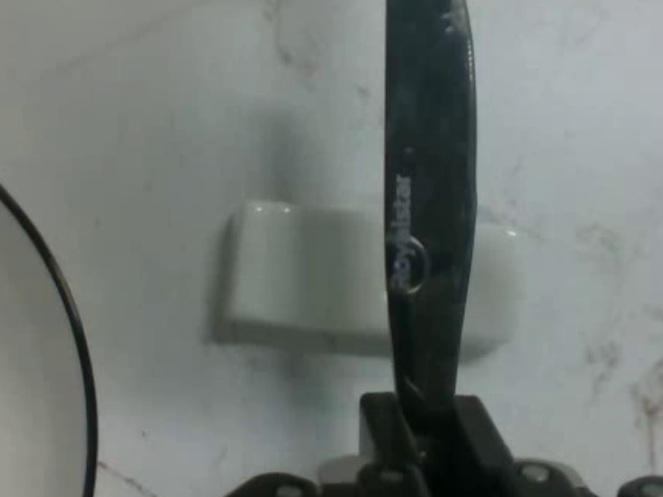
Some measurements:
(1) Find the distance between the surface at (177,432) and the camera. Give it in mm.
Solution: 235
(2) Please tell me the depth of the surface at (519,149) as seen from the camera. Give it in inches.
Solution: 10.0
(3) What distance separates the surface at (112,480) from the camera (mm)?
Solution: 232
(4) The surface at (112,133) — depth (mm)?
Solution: 243
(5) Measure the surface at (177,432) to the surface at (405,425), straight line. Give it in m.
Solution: 0.088
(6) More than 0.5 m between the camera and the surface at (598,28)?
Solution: No
